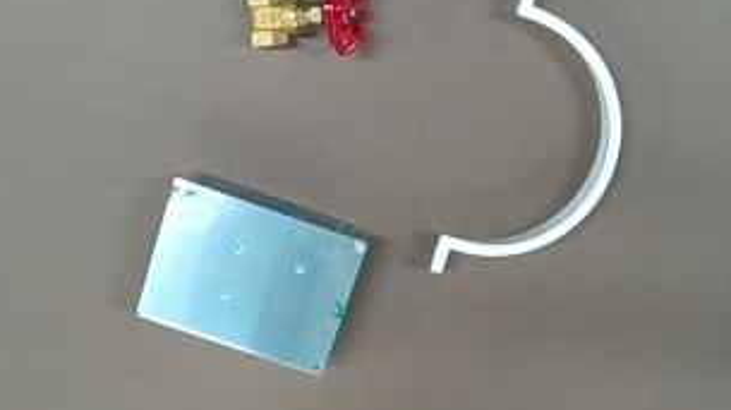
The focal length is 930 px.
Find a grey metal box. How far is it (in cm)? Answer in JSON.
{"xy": [250, 274], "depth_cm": 60.3}
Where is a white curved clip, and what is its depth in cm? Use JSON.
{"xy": [607, 154], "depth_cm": 58.8}
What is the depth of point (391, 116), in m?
0.61
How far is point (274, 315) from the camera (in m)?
0.61
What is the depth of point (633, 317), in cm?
63.7
